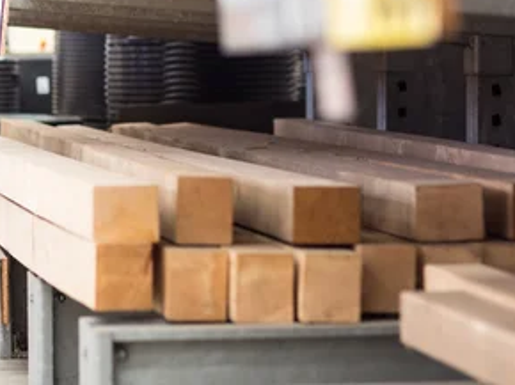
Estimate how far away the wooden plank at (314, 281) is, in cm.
294.5
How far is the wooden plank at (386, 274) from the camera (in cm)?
301.2
